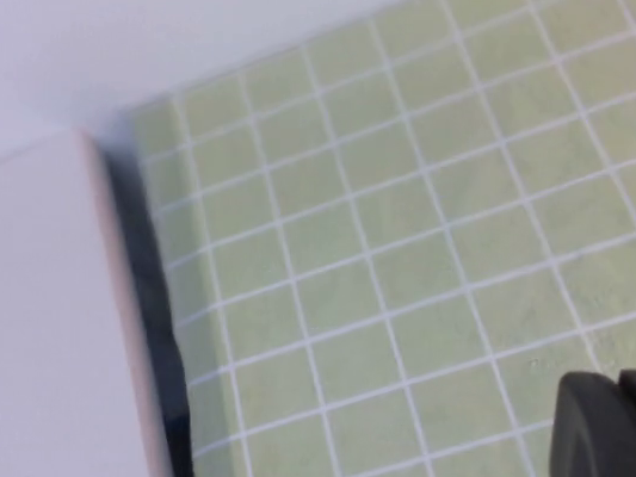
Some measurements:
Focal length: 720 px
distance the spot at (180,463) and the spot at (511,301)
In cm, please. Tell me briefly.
roughly 25.8 centimetres

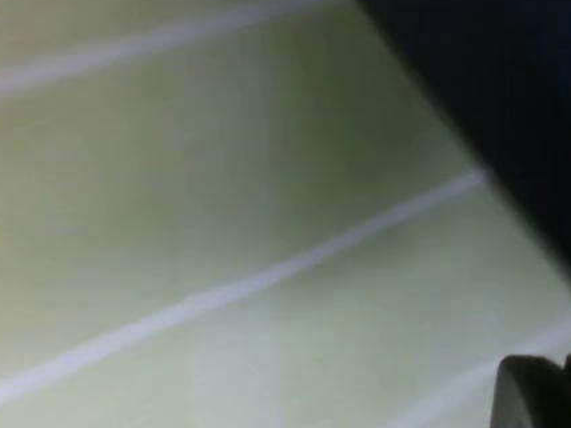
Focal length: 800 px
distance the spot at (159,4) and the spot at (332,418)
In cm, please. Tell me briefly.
roughly 10.1 centimetres

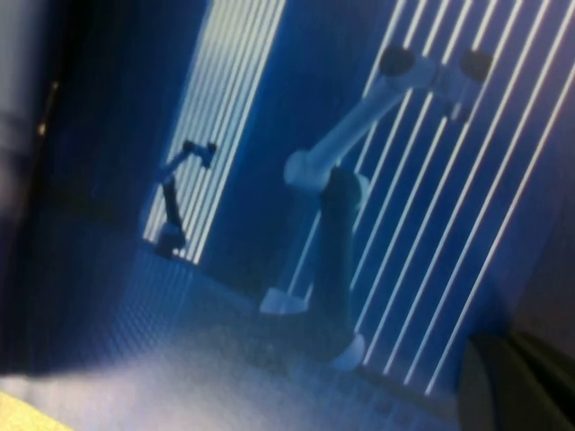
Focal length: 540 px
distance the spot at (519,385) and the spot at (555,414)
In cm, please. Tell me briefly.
roughly 0.9 centimetres

